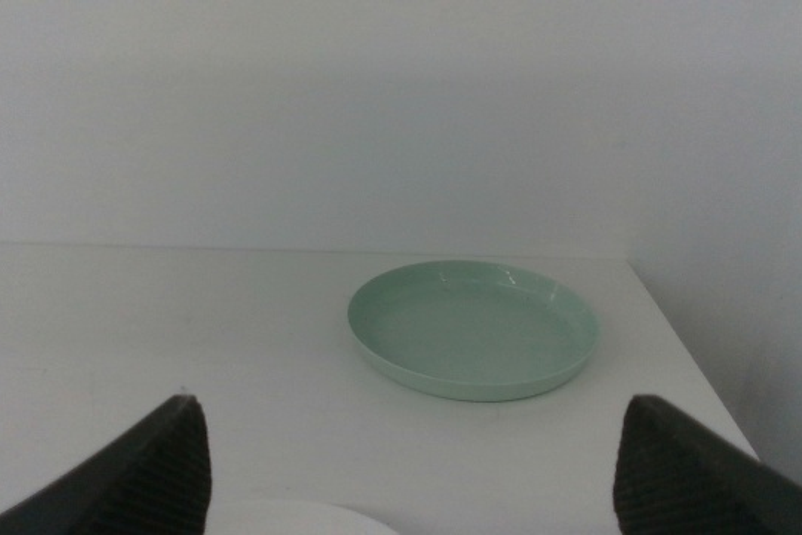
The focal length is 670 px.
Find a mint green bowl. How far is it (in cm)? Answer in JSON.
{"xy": [476, 327], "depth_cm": 51.4}
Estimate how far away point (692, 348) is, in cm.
69.9
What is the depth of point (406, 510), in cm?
35.1
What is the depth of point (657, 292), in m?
0.671
